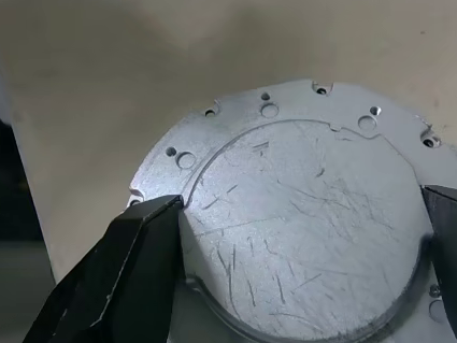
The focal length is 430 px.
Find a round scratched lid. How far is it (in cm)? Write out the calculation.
Position in the image: (298, 176)
Opposite edges: (211, 108), (404, 301)
Span in pixels = √((404 - 211)² + (301 - 108)²) = 273 px
Actual span ≈ 6.5 cm
Depth = focal length × actual span / span in pixels = 430 × 6.5 / 273 = 10.2 cm
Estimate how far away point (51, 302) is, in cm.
6.4
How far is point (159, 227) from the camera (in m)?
0.085
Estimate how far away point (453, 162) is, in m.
0.102
